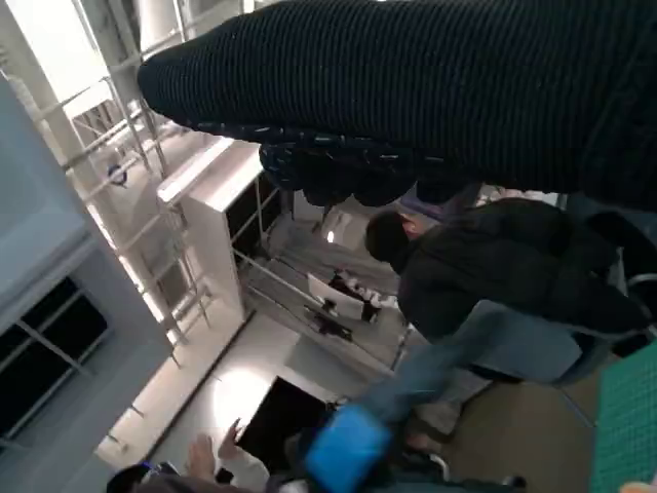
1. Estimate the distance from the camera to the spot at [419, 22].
approximately 6.4 centimeters
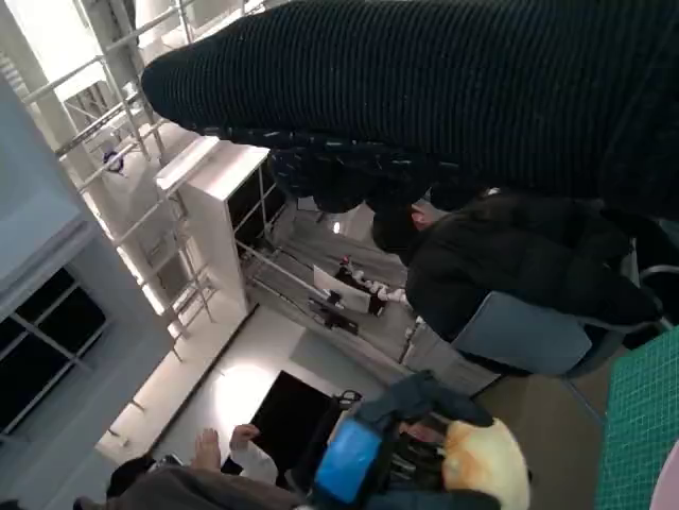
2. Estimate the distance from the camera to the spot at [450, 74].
approximately 7.6 centimeters
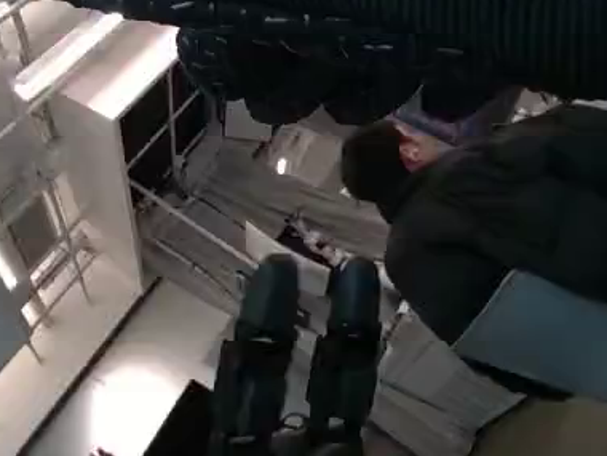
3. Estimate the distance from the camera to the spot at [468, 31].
approximately 7.9 centimeters
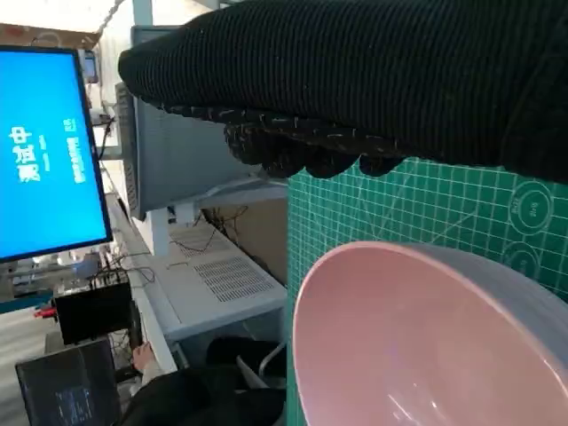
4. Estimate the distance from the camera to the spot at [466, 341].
approximately 19.4 centimeters
